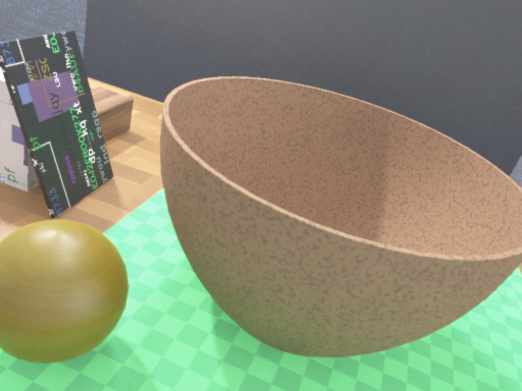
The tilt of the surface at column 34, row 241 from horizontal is 22 degrees.
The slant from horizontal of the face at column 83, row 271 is 36 degrees.
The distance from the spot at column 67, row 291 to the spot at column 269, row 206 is 9.3 centimetres.
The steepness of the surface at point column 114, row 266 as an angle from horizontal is 50 degrees.
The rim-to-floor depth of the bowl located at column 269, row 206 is 11.2 centimetres.
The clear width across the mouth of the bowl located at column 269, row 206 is 20.3 centimetres.
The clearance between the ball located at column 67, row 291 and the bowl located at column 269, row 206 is 2.9 centimetres.
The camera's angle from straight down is 62 degrees.
